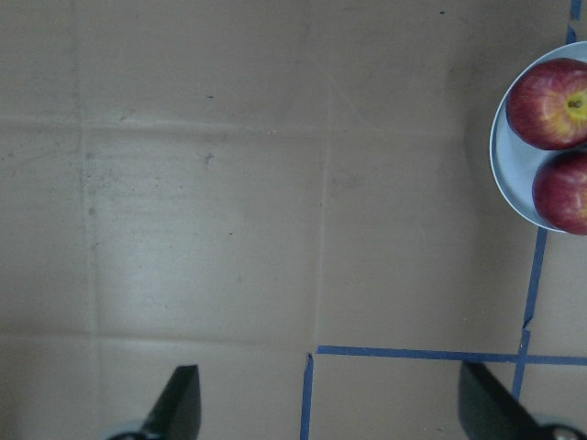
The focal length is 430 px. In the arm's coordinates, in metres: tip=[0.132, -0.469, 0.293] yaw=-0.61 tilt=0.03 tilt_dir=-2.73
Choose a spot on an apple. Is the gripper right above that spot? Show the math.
Apple: at (547, 100)
Going straight down, the gripper lands at: (312, 240)
Gap right in the picture ≈ 0.197 m
Gap up in the picture ≈ 0.128 m
Picture right, in the arm's axes = (cos(yaw), sin(yaw)) = (cos(-0.61), sin(-0.61)) = (0.820, -0.573)
Picture up, in the arm's axes = (-sin(yaw), cos(yaw)) = (0.573, 0.820)
Move = gap right × picture right + gap up × picture up = 0.197 × (0.820, -0.573) + 0.128 × (0.573, 0.820) = (0.235, -0.008) m
Target = tip + move = (0.132, -0.469) + (0.235, -0.008) = (0.367, -0.477) m
Distance to move = √(0.235² + (-0.008)²) = 0.235 m
Lined up (within 0.02 m)? 0.235 ≥ 0.02, so no
